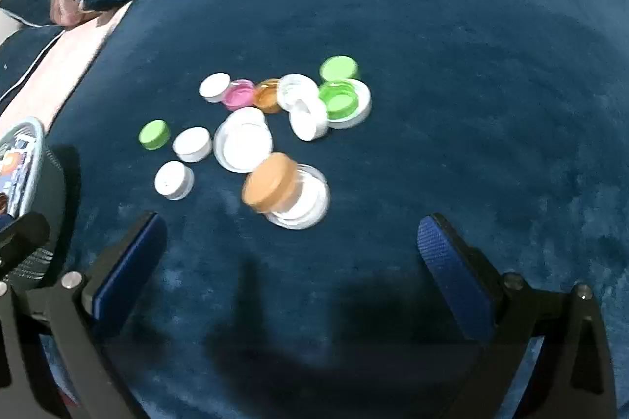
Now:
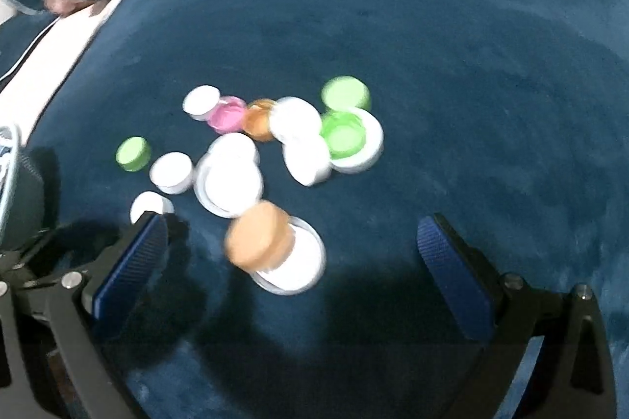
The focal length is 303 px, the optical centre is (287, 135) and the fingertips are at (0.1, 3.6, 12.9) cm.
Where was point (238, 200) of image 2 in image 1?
[252, 158]
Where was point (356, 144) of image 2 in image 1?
[349, 105]
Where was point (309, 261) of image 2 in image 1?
[316, 193]
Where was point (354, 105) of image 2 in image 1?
[346, 77]
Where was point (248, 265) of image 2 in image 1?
[263, 204]
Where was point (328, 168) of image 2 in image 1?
[326, 126]
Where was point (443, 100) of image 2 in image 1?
[423, 70]
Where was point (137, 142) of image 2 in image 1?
[157, 124]
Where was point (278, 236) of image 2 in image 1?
[288, 178]
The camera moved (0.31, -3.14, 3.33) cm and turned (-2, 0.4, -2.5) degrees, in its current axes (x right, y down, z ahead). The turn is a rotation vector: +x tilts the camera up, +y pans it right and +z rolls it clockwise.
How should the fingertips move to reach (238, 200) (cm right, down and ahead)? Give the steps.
Match in image 1: (252, 158)
Lens distortion: small
Corrected for the turn = (252, 158) rotated by (2, -0.4, 2.5) degrees = (249, 146)
Disparity in y = 146 - 200 = -54 px
Pixels from centre = 146 - 135 = 11 px
Depth = (focal length * move down - pixels from centre * move ahead) / disparity = (303 * (-3.14) - 11 * 3.33) / (-54) = (-951.42 - 36.63) / (-54) = -988.05 / (-54) = 18.3 cm
Right of the camera = (x - centre x) * depth / focal length = (238 - 287) * 18.3 / 303 = -3.0 cm
Down from the camera = (y - centre y) * depth / focal length = (200 - 135) * 18.3 / 303 = 3.9 cm
Offset = (right, down, depth) - fingertips = (-3.0, 3.9, 18.3) - (0.1, 3.6, 12.9) = (-3.1, 0.3, 5.4) cm
If I closed now, would that point be between the fingertips? no
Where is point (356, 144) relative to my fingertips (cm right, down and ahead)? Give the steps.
Match in image 1: (349, 105)
Lens distortion: small
Corrected for the turn = (349, 105) rotated by (2, -0.4, 2.5) degrees = (349, 97)
Disparity in y = 97 - 144 = -47 px
Pixels from centre = 97 - 135 = -38 px
Depth = (focal length * move down - pixels from centre * move ahead) / disparity = (303 * (-3.14) - (-38) * 3.33) / (-47) = (-951.42 - (-126.54)) / (-47) = -824.88 / (-47) = 17.6 cm
Right of the camera = (x - centre x) * depth / focal length = (356 - 287) * 17.6 / 303 = 4.0 cm
Down from the camera = (y - centre y) * depth / focal length = (144 - 135) * 17.6 / 303 = 0.5 cm
Offset = (right, down, depth) - fingertips = (4.0, 0.5, 17.6) - (0.1, 3.6, 12.9) = (3.9, -3.1, 4.7) cm
If I closed now, would that point be between the fingertips? no
